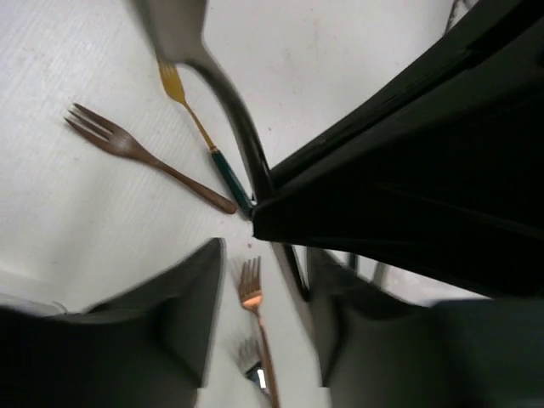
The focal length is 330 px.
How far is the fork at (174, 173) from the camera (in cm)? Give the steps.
Real size ≈ 15.8 cm
Edge pixels: (75, 117), (236, 209)
Size in the image = √((236 - 75)² + (209 - 117)²) = 185 px
Depth = focal length × real size / size in the image = 330 × 15.8 / 185 = 28.2 cm
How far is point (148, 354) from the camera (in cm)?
6.8
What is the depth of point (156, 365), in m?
0.07
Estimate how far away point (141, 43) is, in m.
0.29
